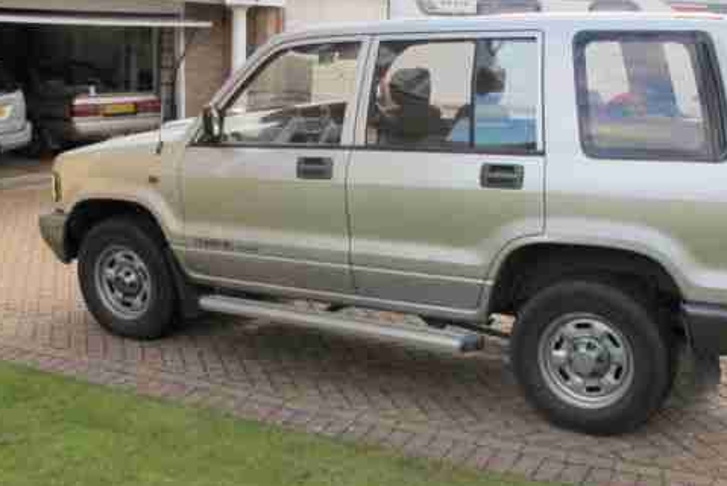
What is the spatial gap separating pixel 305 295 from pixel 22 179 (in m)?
9.26

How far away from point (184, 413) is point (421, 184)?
5.83 feet

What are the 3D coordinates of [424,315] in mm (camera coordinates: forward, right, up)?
(5713, 340, -403)

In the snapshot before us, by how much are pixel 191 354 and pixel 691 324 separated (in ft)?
10.7

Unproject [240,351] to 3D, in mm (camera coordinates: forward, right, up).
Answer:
(6744, -802, -710)

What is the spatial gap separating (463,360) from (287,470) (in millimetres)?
2111

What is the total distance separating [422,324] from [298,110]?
1.74m

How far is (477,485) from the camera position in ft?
15.5

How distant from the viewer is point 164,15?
1666 cm

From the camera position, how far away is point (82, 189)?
6.84 metres

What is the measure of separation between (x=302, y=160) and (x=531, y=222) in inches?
57.4

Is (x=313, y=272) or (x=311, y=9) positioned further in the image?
(x=311, y=9)

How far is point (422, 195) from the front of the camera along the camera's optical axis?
17.8 feet

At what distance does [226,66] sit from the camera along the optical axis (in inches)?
719

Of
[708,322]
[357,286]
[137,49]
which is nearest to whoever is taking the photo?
[708,322]

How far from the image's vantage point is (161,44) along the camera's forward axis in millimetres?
17655

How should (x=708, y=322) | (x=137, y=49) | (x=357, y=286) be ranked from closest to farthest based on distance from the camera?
(x=708, y=322), (x=357, y=286), (x=137, y=49)

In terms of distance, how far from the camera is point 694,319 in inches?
189

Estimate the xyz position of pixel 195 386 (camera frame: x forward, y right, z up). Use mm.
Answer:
(6055, -985, -841)

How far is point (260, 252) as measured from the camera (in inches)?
241

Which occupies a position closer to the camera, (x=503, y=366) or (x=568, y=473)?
(x=568, y=473)

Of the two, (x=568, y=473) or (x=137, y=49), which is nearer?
(x=568, y=473)

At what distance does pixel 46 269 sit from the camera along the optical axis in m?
9.04
